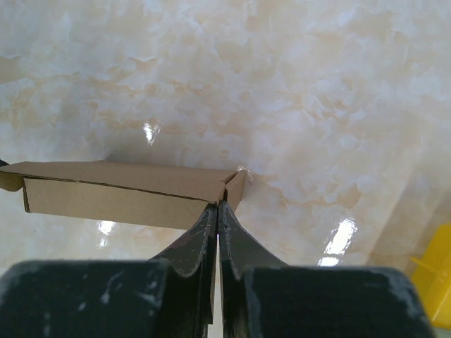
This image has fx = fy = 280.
The box at (162, 196), left or right of the fingertips, and how much in cm? Format: JSON Use signs: + is right.
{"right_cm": -3.1}
The box at (162, 196) — depth in cm? Format: JSON
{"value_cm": 15.4}
